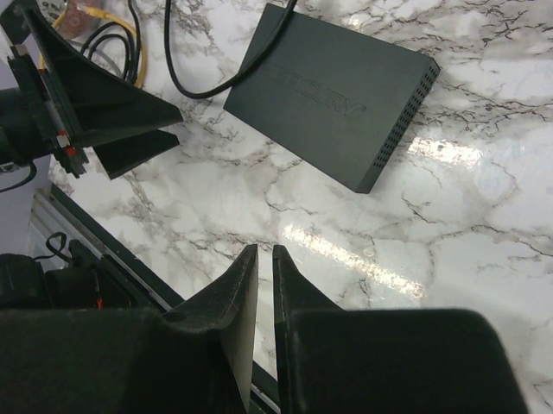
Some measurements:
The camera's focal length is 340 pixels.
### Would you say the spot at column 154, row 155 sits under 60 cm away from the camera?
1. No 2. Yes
2.

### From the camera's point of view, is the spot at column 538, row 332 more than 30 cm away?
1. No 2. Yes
1.

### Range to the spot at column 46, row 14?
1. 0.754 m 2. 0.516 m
2.

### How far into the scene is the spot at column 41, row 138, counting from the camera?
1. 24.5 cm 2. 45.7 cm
1.

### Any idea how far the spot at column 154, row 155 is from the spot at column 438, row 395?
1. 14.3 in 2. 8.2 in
1.

